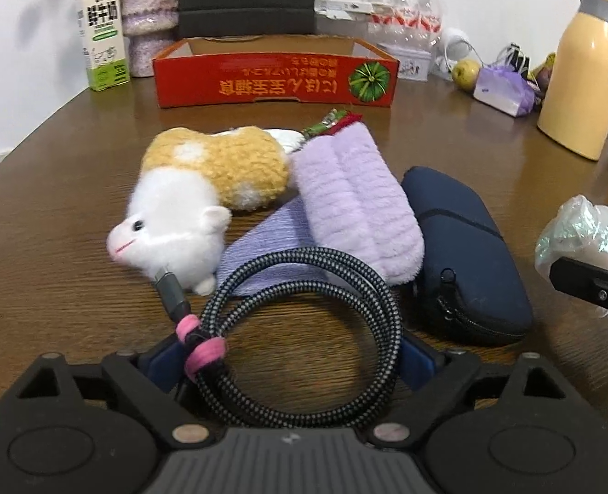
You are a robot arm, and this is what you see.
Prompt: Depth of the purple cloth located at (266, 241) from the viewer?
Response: The depth is 8.0 inches.

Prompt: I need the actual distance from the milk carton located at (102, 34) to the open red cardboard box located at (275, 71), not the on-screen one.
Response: About 14.7 inches apart.

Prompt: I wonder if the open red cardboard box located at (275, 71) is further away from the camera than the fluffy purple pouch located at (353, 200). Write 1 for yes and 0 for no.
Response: 1

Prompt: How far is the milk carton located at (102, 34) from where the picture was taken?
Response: Approximately 18.0 inches.

